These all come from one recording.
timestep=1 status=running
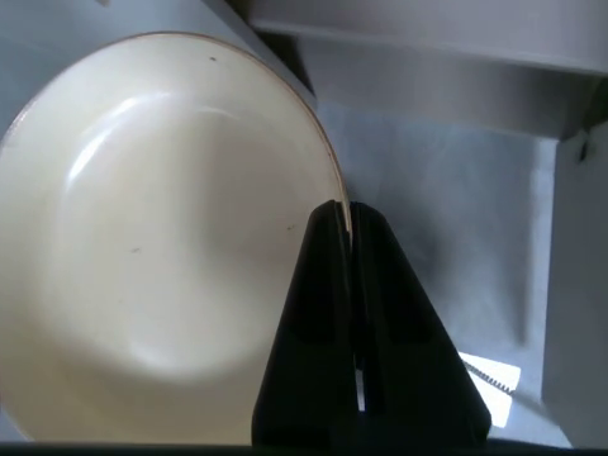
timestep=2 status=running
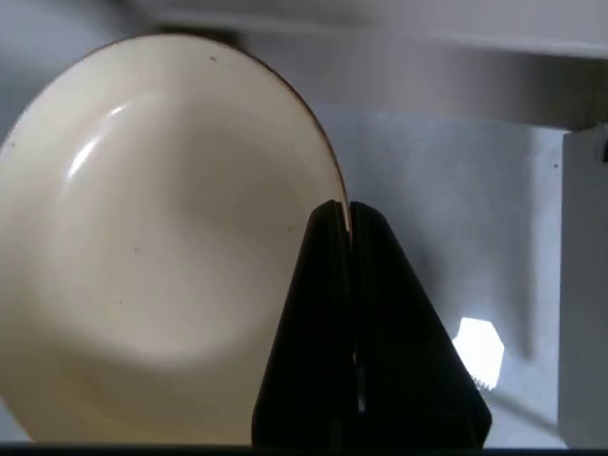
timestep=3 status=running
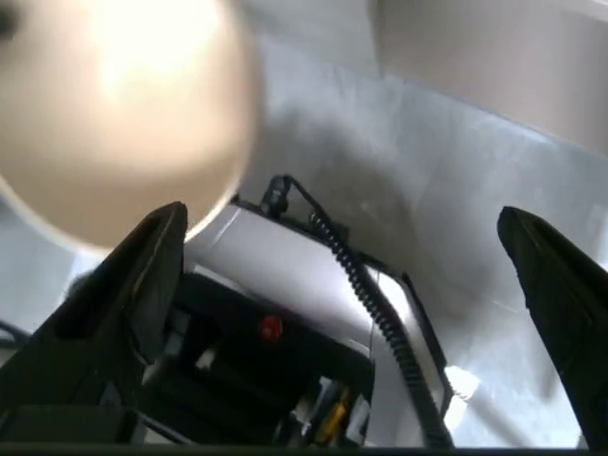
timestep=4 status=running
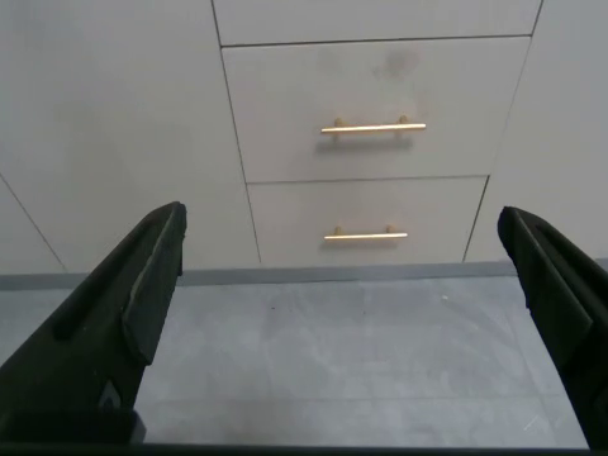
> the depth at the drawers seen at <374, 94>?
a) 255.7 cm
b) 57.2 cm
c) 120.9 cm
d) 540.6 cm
b)
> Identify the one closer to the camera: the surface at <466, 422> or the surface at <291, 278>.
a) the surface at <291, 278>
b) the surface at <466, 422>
b)
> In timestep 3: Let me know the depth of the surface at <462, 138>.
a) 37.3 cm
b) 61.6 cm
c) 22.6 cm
b)
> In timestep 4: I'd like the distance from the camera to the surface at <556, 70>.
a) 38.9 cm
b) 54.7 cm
b)
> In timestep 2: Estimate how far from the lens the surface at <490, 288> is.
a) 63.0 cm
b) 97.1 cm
a)
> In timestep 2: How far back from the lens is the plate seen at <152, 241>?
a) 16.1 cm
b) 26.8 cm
a)
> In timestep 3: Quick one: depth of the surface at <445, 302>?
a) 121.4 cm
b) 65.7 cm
b)
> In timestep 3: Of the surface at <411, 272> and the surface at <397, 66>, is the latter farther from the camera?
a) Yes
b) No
b)
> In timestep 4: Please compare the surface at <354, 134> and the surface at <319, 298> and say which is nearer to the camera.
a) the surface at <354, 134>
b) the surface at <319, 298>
a)
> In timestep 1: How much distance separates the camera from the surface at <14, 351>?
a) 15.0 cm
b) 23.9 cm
a)
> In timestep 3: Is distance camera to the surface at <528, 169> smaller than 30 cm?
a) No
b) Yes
a)
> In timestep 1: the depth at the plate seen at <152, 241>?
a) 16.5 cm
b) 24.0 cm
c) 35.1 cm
a)
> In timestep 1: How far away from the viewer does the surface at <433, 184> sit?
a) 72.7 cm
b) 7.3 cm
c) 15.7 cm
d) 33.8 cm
a)
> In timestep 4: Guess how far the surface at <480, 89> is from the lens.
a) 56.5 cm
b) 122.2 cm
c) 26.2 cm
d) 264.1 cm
a)
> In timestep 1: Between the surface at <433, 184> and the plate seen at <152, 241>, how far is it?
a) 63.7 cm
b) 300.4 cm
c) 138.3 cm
a)
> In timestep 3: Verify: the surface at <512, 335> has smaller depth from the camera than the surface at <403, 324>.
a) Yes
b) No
b)
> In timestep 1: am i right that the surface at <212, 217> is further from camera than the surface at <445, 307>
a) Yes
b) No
b)
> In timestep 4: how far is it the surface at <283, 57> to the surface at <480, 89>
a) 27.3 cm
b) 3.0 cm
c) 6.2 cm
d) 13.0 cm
a)
